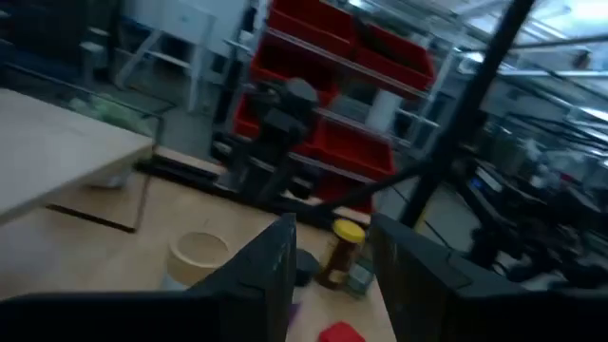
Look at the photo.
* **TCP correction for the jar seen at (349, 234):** right: 5 cm, down: 19 cm
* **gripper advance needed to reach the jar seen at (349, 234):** 31 cm
